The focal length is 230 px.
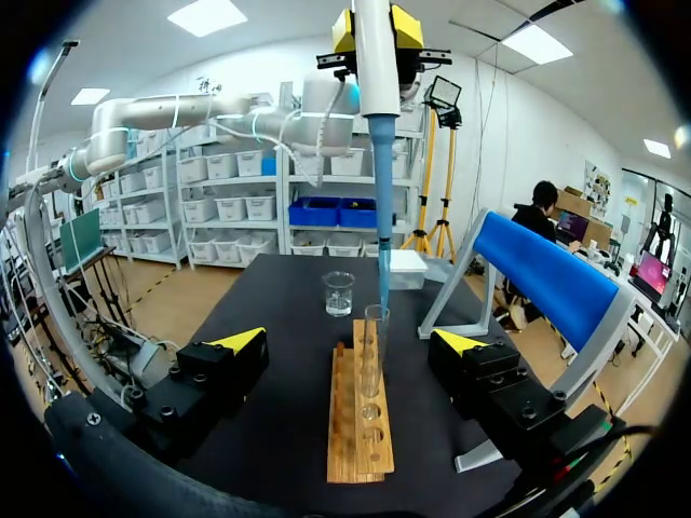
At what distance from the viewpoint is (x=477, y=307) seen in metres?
0.516

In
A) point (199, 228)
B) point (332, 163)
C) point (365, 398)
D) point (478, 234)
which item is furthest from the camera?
point (199, 228)

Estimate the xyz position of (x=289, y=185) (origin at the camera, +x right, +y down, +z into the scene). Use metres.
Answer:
(-0.528, -0.594, 1.896)

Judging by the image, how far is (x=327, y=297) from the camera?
0.482 meters

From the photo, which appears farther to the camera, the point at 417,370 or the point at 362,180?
the point at 362,180

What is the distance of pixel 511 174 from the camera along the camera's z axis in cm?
219.7

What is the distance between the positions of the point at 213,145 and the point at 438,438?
9.473ft

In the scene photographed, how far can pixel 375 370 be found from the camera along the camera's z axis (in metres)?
0.211

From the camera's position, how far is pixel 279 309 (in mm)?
501

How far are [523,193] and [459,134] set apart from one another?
47.37 inches

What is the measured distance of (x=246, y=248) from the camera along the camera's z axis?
196.7 centimetres

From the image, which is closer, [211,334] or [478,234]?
[478,234]

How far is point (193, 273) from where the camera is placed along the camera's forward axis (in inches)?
80.52

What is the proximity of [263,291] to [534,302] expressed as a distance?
0.571 meters

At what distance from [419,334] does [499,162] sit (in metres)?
2.699

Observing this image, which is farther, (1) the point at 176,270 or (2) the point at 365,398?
(1) the point at 176,270

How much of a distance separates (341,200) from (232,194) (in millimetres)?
1234

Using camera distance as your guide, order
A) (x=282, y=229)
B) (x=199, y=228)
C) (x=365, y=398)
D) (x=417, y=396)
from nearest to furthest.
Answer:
(x=365, y=398), (x=417, y=396), (x=282, y=229), (x=199, y=228)

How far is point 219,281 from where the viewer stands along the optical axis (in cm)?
196.5

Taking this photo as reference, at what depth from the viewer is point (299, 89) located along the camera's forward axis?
190.6cm

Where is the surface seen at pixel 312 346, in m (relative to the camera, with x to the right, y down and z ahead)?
(-0.070, 0.177, 0.399)

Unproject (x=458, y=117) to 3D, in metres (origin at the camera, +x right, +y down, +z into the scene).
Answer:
(0.915, -1.146, 1.520)

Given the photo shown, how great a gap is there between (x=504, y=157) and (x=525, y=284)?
2.816 meters
